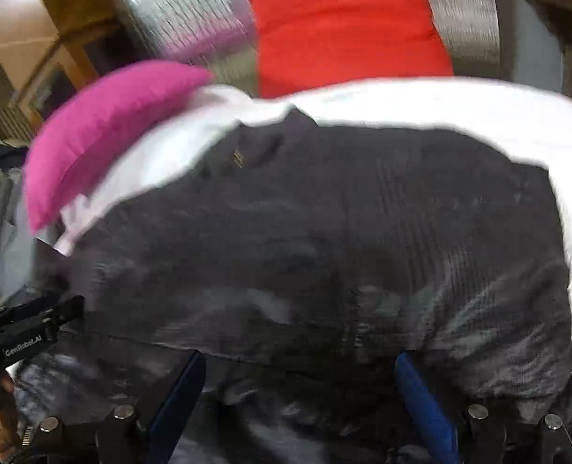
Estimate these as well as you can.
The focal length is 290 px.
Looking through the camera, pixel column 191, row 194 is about 0.27 metres away.
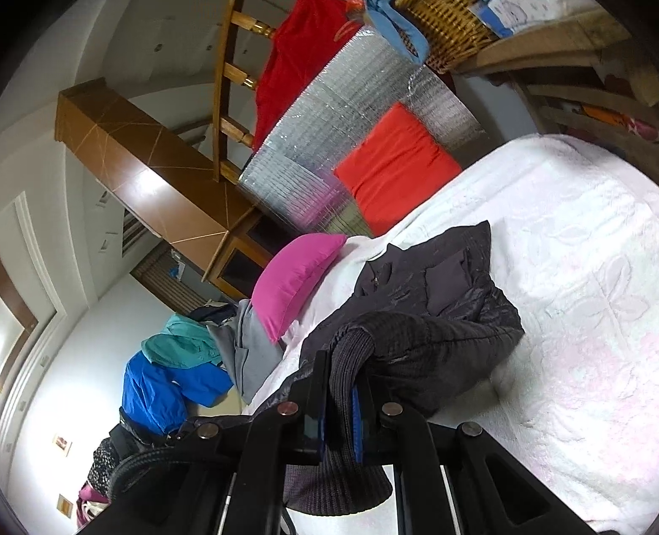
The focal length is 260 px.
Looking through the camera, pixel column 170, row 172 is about 1.04 metres away.
